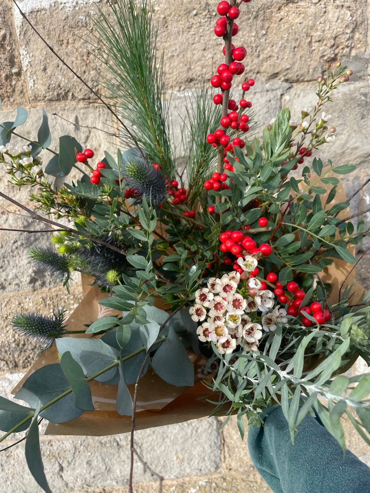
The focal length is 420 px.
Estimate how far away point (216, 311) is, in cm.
35.0
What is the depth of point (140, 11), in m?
0.39
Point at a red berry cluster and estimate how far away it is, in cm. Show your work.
Pixel: (242, 244)
Opposite edges: (219, 238), (271, 251)
Apparent size = √((271 - 219)² + (251 - 238)²) = 54 px
Real size ≈ 4.6 cm
Distance = focal length · real size / apparent size = 420 · 4.6 / 54 = 35.8 cm
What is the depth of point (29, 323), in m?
0.41
